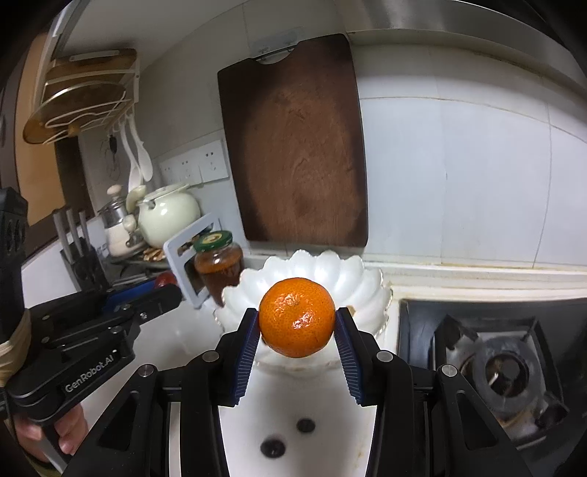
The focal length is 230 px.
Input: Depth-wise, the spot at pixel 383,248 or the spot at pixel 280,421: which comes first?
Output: the spot at pixel 280,421
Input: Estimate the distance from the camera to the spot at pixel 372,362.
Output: 0.074 metres
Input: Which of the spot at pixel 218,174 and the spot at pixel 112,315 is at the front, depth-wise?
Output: the spot at pixel 112,315
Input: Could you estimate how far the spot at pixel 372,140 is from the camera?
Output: 0.335 metres
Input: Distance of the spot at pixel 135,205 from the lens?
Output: 0.441 metres
